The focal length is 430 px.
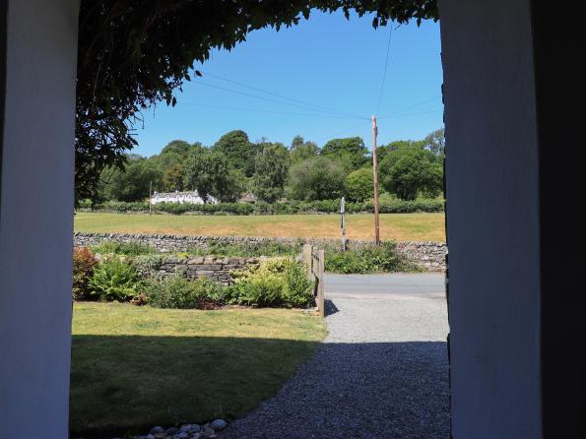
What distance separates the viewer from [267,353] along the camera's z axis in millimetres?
5952

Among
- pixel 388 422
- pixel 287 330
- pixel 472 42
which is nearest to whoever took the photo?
pixel 472 42

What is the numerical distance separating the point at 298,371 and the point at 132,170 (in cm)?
5025

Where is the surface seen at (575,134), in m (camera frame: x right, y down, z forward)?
(0.77, -0.23, 1.21)

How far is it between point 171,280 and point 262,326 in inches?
127

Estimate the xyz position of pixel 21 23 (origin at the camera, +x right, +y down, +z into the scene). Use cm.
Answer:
(-82, -59, 126)

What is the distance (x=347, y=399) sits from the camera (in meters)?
4.48

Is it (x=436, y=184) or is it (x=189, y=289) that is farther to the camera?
(x=436, y=184)

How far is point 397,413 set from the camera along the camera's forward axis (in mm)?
4103

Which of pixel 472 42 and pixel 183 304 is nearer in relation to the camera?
pixel 472 42

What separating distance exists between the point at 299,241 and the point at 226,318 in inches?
485

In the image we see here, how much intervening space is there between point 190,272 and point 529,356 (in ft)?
32.8

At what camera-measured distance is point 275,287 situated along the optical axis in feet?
31.7

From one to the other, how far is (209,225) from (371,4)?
2929 cm

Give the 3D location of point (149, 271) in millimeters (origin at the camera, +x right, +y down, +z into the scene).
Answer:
(-3604, 1295, 10660)

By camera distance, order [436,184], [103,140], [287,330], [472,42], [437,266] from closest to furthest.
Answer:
[472,42]
[103,140]
[287,330]
[437,266]
[436,184]

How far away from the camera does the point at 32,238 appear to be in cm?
138

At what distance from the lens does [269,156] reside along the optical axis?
56.4 metres

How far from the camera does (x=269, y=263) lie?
10.5m

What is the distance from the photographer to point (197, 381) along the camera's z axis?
185 inches

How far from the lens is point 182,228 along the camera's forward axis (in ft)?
98.6

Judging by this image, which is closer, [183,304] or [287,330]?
[287,330]

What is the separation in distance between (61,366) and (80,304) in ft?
28.4
